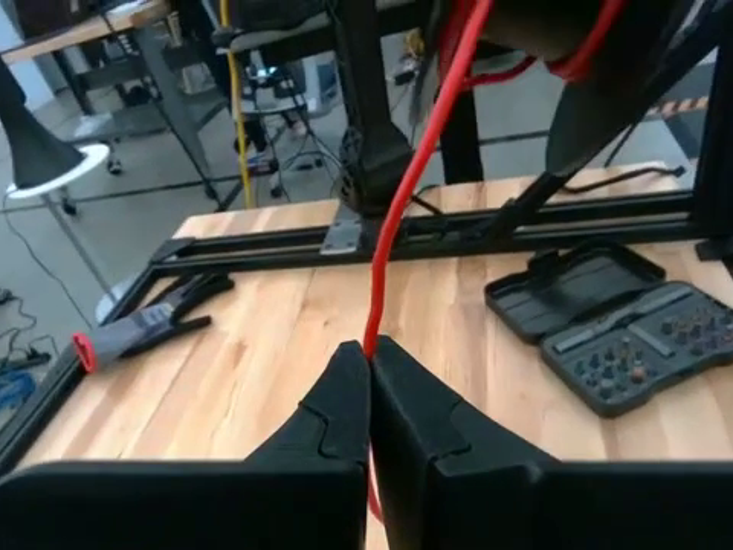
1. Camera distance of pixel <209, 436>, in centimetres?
Roughly 49.2 centimetres.
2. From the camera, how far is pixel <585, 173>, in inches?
28.2 inches.
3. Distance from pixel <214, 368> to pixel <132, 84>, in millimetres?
About 3576 millimetres apart.
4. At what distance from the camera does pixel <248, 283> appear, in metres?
I'd estimate 0.698 metres.
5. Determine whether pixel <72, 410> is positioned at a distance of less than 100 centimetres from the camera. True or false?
true
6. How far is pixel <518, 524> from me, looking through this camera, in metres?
Looks like 0.042 metres.
